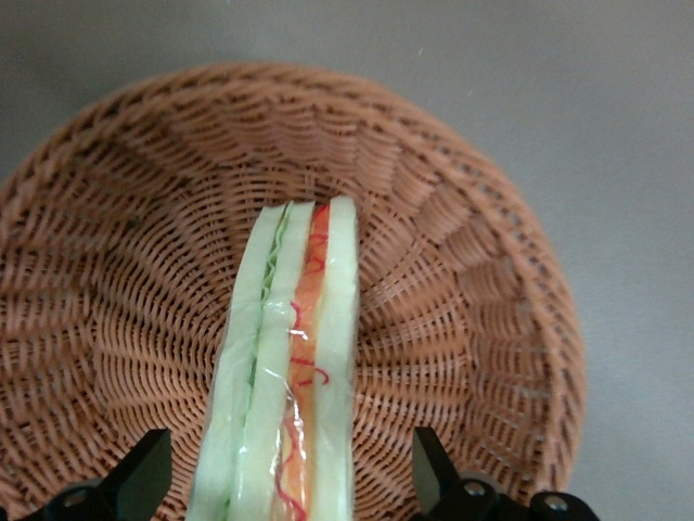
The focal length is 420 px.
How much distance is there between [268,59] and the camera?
0.734ft

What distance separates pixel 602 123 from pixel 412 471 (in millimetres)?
201

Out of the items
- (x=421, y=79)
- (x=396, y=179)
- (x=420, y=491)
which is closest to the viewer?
(x=420, y=491)

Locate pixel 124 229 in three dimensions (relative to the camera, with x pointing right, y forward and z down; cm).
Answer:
(-12.0, 22.3, -1.9)

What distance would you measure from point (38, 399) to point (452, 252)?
229mm

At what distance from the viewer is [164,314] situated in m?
0.233

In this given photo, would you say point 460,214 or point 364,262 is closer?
point 460,214

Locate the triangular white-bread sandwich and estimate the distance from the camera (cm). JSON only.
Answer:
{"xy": [293, 370], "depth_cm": 15.8}

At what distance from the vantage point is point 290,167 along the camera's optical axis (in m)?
0.209

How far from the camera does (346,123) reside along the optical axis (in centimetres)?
18.4

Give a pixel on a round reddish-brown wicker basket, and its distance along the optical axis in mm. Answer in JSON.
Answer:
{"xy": [455, 272], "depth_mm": 216}

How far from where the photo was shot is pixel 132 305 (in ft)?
0.759

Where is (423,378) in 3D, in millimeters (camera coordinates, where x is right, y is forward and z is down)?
(40, 230, 61)

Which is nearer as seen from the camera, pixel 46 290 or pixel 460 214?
pixel 460 214

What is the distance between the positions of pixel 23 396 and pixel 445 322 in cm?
22.2

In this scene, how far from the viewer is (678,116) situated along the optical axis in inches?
8.43

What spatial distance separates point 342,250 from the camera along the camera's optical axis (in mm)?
186

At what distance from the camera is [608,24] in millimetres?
210

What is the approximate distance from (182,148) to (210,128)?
1.8 centimetres
